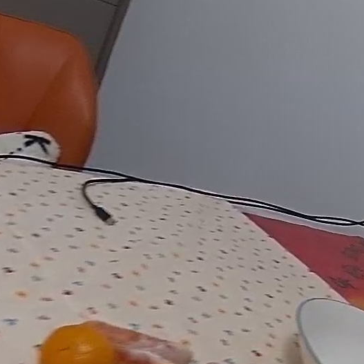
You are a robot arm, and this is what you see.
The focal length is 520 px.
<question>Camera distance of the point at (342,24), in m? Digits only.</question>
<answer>1.21</answer>
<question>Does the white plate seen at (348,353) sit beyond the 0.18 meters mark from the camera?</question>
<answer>Yes.</answer>
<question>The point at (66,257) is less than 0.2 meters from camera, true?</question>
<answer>No.</answer>
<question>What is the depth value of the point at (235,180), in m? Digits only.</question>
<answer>1.40</answer>
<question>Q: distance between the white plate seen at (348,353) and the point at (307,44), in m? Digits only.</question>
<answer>1.01</answer>
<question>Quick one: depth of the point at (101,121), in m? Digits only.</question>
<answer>1.91</answer>
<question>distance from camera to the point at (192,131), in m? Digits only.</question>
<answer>1.55</answer>
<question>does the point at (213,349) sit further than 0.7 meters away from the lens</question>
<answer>No.</answer>
